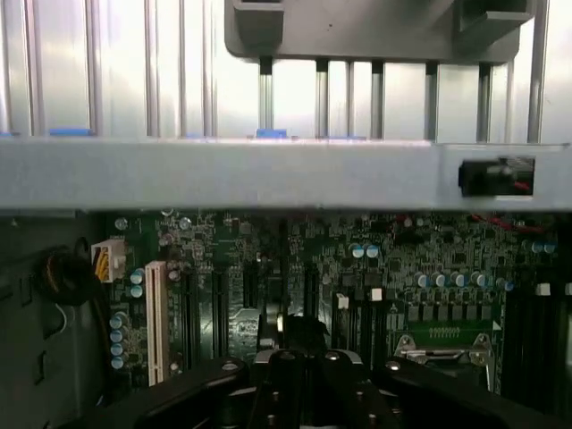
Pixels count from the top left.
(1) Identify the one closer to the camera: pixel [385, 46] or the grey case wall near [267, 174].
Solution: The grey case wall near [267, 174].
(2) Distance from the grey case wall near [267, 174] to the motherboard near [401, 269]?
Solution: 18.5 centimetres.
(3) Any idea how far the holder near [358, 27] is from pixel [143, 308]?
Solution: 24.1 centimetres.
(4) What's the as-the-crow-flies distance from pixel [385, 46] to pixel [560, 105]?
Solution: 14.0 centimetres.
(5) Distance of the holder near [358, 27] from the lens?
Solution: 24.1 centimetres.
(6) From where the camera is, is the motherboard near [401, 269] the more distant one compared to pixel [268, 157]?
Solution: Yes.
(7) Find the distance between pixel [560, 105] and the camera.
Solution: 25.8 centimetres.
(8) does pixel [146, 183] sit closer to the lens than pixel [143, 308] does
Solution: Yes.
